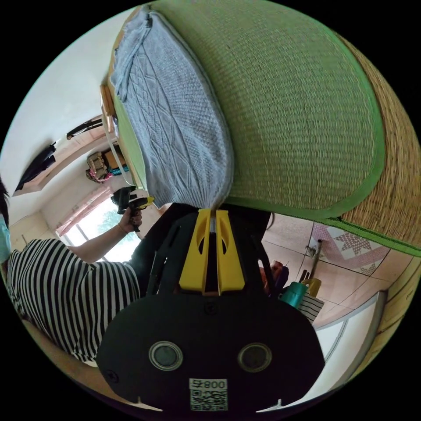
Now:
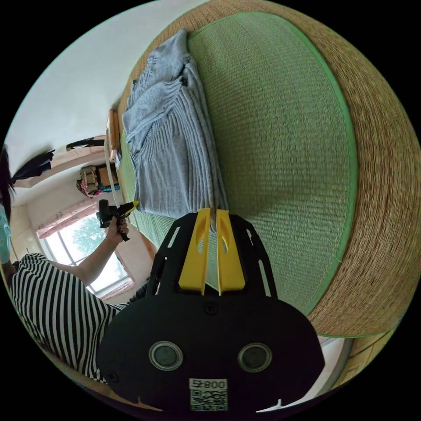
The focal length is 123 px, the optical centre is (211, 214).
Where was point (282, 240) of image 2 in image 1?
[275, 47]
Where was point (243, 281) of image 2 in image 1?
on the gripper
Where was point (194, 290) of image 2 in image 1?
on the gripper
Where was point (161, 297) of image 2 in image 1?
on the gripper
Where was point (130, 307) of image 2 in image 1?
on the gripper
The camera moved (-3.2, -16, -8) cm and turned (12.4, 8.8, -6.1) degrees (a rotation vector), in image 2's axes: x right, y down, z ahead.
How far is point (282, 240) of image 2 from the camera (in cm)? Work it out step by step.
Same point in image 1: (275, 47)
Lens distortion: too large to triangulate
Estimated depth ≈ 14.4 cm
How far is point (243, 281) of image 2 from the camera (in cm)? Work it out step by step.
Same point in image 1: it moves with the camera, so can't triangulate
Estimated depth ≈ 6.2 cm
